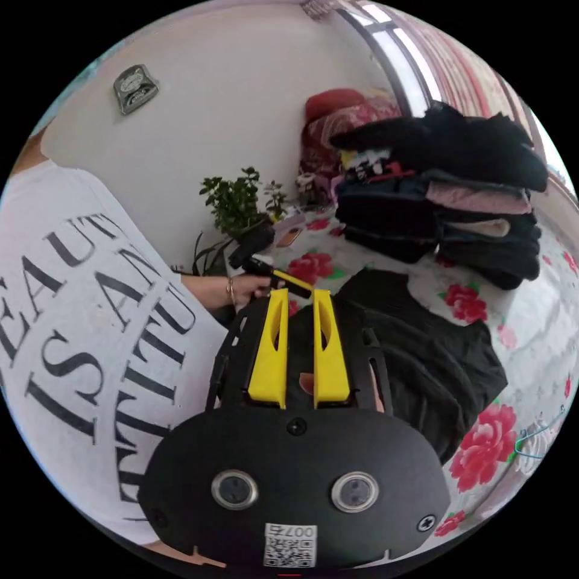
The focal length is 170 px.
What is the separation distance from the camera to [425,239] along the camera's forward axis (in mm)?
416

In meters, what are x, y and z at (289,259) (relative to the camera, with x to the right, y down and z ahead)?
(-0.007, -0.157, 0.716)

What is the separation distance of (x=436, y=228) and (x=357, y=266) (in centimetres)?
29.2

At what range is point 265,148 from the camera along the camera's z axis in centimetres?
90.2

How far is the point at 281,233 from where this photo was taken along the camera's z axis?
920 millimetres

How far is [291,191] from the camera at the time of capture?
1.15m

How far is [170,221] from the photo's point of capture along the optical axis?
0.83m

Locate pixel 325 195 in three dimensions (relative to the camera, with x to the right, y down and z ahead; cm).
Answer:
(22.7, -64.3, 96.6)

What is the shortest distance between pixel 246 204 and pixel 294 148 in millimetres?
777

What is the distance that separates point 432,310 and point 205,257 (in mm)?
1240

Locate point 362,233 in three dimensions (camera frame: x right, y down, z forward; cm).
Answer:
(27.6, -23.7, 58.8)

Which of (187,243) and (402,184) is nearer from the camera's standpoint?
(402,184)

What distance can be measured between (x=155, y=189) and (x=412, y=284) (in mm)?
1314

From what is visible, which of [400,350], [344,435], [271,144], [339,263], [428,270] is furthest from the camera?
[271,144]

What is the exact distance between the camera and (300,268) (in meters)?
0.64

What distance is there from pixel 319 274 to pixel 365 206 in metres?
0.28

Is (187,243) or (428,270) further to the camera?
(187,243)

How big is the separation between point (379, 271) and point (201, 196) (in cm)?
107.6

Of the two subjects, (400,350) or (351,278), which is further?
(351,278)

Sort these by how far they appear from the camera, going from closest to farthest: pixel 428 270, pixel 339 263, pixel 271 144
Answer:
1. pixel 428 270
2. pixel 339 263
3. pixel 271 144

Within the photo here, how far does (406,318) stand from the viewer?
13.92 inches

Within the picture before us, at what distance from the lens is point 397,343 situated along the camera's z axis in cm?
32.0

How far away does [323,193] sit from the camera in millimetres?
975
